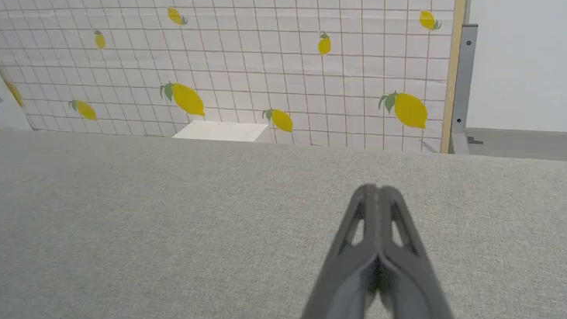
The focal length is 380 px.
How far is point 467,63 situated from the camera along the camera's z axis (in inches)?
36.67

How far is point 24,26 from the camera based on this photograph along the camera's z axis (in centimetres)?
115.9

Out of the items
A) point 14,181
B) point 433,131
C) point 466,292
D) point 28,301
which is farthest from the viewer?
point 433,131

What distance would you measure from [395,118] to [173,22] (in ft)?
1.942

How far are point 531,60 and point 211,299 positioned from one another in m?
0.992

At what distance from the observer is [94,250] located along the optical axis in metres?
0.330

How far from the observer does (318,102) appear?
3.183 ft

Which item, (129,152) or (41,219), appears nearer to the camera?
(41,219)

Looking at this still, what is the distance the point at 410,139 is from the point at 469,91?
0.801 feet

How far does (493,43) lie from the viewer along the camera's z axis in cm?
90.4

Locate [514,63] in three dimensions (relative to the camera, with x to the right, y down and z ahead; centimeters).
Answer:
(60.5, -25.6, 90.7)

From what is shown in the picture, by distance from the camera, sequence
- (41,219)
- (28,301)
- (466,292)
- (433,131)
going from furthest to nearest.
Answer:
1. (433,131)
2. (41,219)
3. (28,301)
4. (466,292)

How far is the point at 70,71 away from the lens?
119.1 cm

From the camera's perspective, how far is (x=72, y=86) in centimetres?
122.1

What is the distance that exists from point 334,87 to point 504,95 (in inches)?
18.87

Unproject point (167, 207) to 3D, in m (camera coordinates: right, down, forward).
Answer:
(-0.101, 0.044, 0.370)

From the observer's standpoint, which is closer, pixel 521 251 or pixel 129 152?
pixel 521 251

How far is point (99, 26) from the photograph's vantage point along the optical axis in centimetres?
107.8

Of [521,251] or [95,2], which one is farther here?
[95,2]

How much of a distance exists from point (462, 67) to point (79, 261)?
932 millimetres

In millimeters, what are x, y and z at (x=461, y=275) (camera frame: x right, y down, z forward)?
(122, 81, 244)

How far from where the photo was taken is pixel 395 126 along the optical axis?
927 mm

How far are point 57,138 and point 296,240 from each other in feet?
1.352
